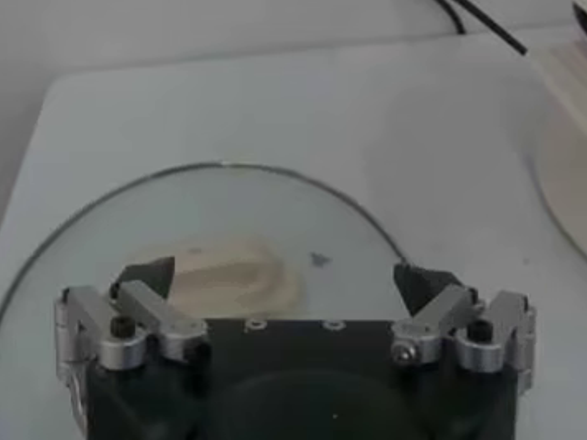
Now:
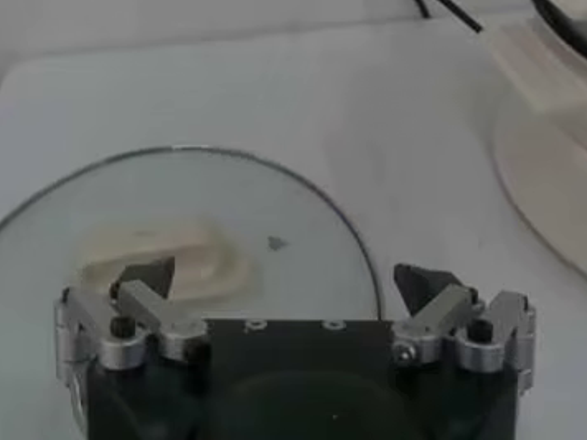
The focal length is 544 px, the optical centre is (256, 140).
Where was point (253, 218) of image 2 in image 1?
[296, 234]
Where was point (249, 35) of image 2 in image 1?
[288, 52]
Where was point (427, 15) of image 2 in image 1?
[463, 31]
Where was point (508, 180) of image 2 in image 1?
[552, 199]
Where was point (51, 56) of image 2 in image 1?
[96, 73]
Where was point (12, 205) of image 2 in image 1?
[61, 217]
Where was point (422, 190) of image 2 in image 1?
[464, 208]
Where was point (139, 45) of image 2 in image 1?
[180, 62]
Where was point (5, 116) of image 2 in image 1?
[53, 131]
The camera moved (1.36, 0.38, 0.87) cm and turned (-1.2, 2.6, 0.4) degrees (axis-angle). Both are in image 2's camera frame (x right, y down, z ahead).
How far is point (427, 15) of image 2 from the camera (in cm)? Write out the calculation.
Same point in image 1: (463, 31)
Lens distortion: small
Without the rotation = (463, 31) rotated by (1.2, -2.6, -0.4) degrees = (435, 20)
Parallax in x = 435 - 427 = 8 px, too small to triangulate
Estimated depth ≈ 60.3 cm
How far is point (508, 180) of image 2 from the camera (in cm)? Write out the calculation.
Same point in image 1: (552, 199)
Lens distortion: small
Without the rotation = (552, 199) rotated by (1.2, -2.6, -0.4) degrees = (521, 184)
Parallax in x = 521 - 508 = 13 px
Pixels from centre = 521 - 256 = 265 px
Depth = (focal length · move right - pixels from centre · move ahead) / parallax = (544 · 1.36 - 265 · 0.87) / 13 = (739.84 - 230.55) / 13 = 509.29 / 13 = 39.2 cm
